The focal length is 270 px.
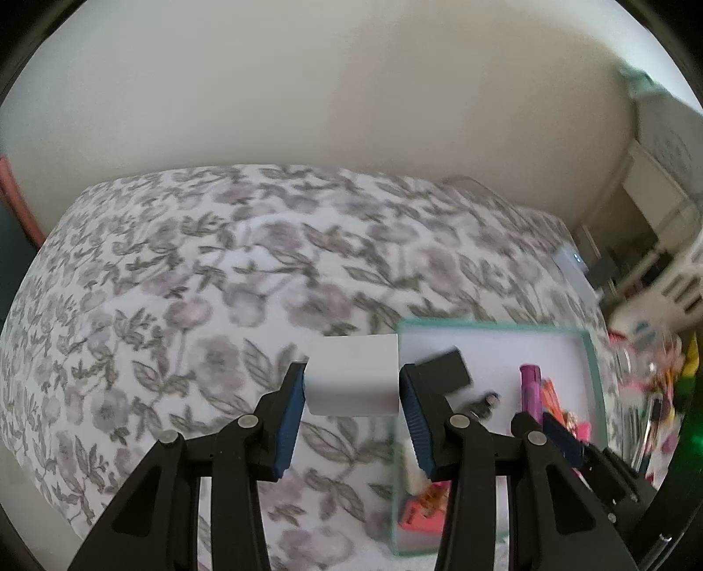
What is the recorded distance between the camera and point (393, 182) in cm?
43.7

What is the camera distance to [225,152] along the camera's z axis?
1.469 ft

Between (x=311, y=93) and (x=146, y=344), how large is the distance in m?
0.460

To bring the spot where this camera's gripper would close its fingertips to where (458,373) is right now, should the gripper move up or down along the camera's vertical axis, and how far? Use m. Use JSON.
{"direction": "down", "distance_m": 0.033}

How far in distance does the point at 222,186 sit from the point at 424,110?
380mm

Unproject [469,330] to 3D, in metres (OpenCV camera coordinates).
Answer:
(0.132, 0.032, 0.278)

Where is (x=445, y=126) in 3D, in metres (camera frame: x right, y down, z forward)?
(0.168, -0.311, 0.384)

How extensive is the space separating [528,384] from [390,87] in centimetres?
46.0

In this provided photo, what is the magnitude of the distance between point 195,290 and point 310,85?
0.378 m

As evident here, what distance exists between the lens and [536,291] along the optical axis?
336 mm

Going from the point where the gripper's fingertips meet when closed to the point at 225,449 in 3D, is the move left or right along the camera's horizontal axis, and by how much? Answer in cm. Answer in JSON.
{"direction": "left", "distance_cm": 3.4}

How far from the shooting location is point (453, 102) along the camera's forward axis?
0.343 metres

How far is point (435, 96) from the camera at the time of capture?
342 mm

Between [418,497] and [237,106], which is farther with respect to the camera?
[237,106]

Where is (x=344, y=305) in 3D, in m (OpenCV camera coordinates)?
(-0.007, 0.004, 0.302)

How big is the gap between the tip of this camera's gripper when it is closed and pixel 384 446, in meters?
0.144

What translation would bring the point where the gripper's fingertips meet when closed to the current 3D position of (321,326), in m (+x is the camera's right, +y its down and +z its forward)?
(-0.030, -0.008, 0.159)

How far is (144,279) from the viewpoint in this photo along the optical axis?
1.007 ft

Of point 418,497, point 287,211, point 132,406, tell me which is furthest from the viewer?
point 287,211

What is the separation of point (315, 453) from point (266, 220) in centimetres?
30.4

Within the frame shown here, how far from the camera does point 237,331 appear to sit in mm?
279

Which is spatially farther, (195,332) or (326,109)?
(326,109)

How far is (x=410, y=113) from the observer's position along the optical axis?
376 mm

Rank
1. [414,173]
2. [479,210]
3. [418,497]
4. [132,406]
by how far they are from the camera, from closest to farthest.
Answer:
[418,497]
[132,406]
[479,210]
[414,173]

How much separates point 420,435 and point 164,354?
296 millimetres

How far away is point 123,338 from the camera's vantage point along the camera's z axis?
0.838 feet

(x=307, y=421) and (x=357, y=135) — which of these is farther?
(x=357, y=135)
